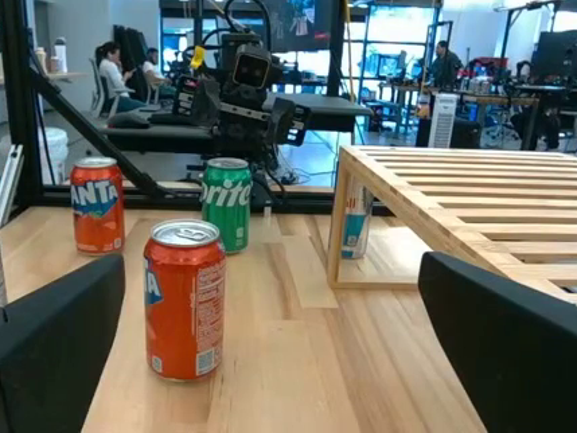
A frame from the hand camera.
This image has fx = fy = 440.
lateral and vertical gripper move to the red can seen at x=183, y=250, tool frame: Left 50 mm; down 95 mm
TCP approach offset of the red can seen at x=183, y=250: 191 mm
